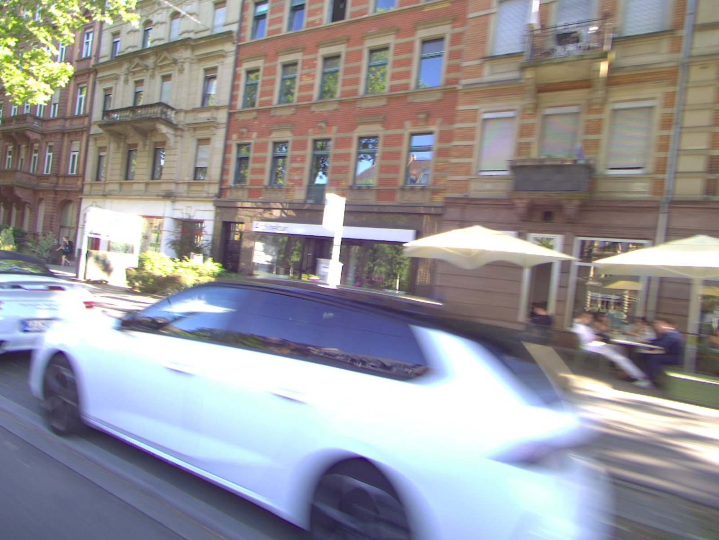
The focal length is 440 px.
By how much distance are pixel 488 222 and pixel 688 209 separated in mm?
5359

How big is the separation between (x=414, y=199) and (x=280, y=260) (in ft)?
28.5

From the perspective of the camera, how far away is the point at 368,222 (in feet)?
57.8

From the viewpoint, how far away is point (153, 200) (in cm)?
2360

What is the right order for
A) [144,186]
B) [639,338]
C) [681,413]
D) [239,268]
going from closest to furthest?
1. [681,413]
2. [639,338]
3. [239,268]
4. [144,186]

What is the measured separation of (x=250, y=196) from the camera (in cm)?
2071

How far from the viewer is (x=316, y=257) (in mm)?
18793

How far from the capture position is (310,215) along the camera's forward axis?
18.9 metres

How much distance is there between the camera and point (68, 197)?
28018 millimetres

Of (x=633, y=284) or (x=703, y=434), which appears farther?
(x=633, y=284)

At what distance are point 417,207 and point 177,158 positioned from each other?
45.4 feet

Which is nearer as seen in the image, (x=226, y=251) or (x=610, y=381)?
(x=610, y=381)

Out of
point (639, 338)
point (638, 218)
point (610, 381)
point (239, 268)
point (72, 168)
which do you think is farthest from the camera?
point (72, 168)

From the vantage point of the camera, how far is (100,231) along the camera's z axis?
661 inches

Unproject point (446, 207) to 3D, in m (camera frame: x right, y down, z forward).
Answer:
(3.04, -2.14, 15.99)

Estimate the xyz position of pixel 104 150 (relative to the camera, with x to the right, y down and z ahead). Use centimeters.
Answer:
(-1587, -708, 2688)

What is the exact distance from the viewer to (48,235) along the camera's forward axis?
93.5 ft

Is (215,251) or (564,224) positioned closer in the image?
(564,224)

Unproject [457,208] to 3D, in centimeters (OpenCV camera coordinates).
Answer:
(341, -209, 1586)

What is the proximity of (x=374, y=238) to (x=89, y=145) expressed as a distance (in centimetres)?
2144

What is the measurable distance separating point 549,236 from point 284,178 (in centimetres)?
1145

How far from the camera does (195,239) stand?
2061 centimetres

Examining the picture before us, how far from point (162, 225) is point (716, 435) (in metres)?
23.2
